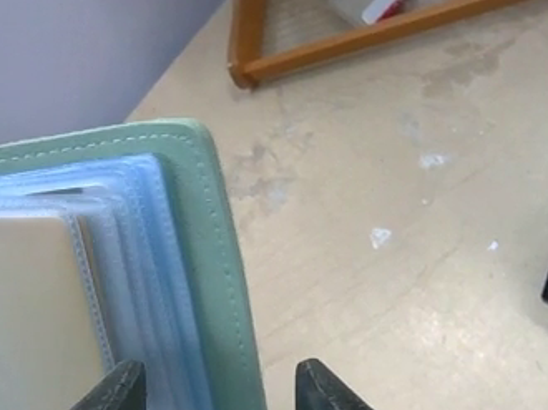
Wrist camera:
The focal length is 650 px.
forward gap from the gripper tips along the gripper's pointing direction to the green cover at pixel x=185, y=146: 1.1 in.
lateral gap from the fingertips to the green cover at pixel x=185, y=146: Left by 0.3 in.
